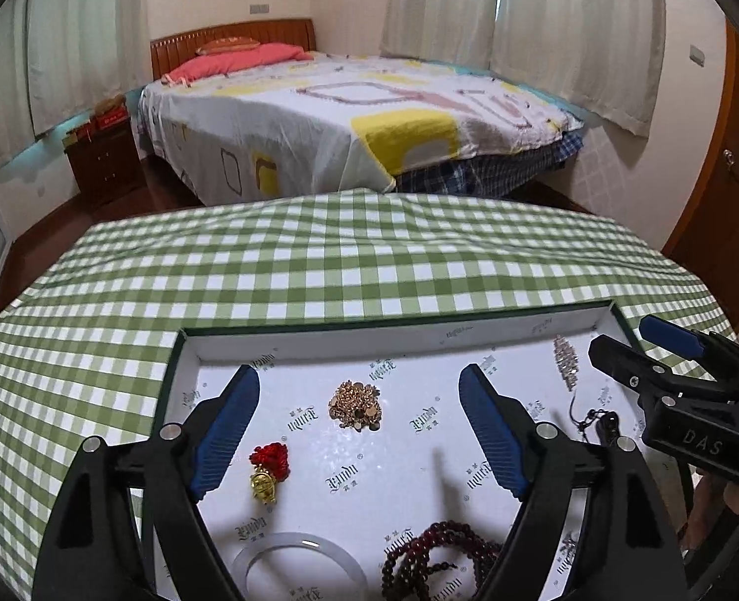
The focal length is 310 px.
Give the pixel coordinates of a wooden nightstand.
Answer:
(102, 163)

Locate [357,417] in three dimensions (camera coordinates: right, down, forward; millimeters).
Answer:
(-7, 68, 168)

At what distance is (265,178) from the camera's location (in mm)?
522

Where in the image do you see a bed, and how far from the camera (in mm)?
[360, 119], 364 mm

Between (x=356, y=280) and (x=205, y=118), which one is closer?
(x=356, y=280)

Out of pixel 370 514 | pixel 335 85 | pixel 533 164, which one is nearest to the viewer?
pixel 370 514

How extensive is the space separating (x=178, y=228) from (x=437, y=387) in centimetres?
35.2

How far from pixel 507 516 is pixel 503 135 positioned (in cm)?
72.8

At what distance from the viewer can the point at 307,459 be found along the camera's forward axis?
0.152 m

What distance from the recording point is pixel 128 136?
1.182 metres

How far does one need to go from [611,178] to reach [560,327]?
1.550 meters

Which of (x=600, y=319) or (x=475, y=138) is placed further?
(x=475, y=138)

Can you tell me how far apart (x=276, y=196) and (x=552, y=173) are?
1521 millimetres

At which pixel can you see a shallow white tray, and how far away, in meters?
(400, 319), 0.184 meters

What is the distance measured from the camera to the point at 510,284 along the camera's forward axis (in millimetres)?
246

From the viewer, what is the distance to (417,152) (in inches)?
16.55

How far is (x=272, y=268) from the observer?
24.7 centimetres

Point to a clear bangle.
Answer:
[301,566]

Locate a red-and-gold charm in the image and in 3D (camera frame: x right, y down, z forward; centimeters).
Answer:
(268, 471), at (-5.3, 9.3, 14.0)

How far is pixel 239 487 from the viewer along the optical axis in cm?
13.6

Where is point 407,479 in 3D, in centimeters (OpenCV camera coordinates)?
(2.2, 9.9, 14.8)

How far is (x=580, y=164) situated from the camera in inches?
47.41
